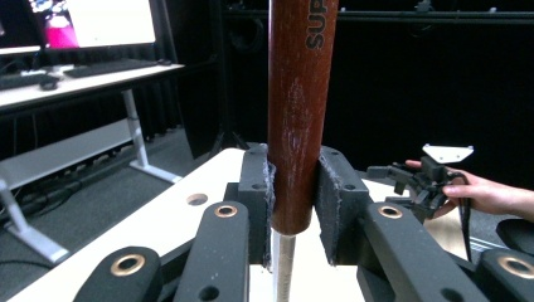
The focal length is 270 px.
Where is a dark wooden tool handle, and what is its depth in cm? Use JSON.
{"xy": [302, 19], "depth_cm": 7.1}
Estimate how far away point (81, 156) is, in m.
1.97
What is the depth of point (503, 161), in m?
1.11
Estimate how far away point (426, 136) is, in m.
1.22
